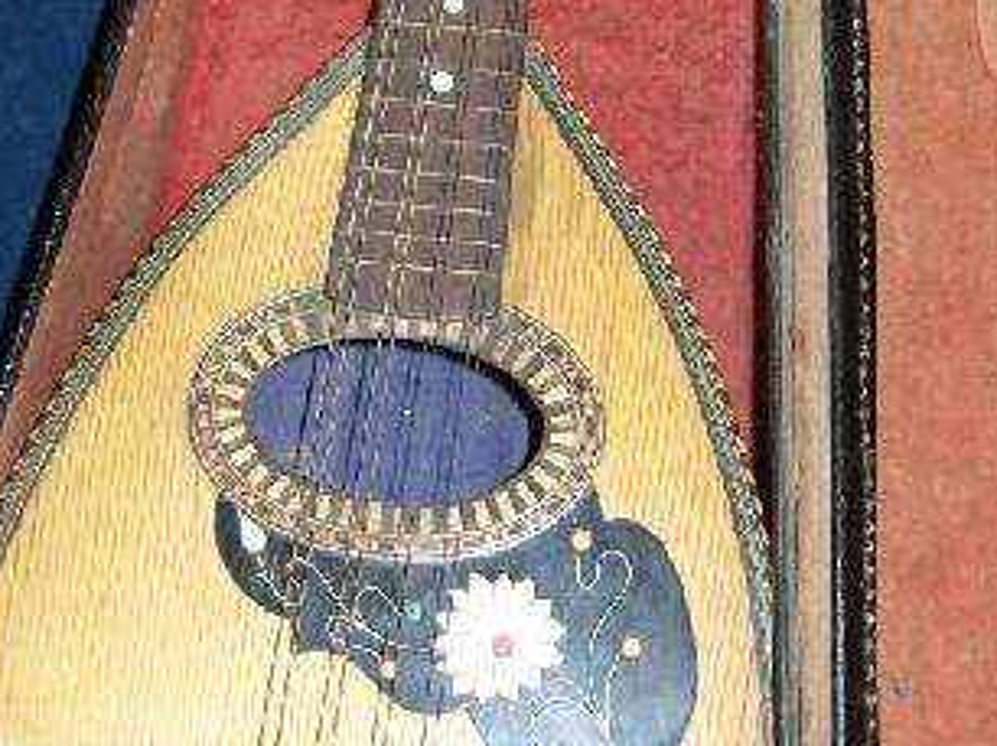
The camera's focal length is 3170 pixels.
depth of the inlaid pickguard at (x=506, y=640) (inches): 28
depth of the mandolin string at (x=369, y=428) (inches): 30
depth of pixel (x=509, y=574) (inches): 28
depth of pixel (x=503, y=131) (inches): 30
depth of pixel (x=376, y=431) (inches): 30
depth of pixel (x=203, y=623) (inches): 28
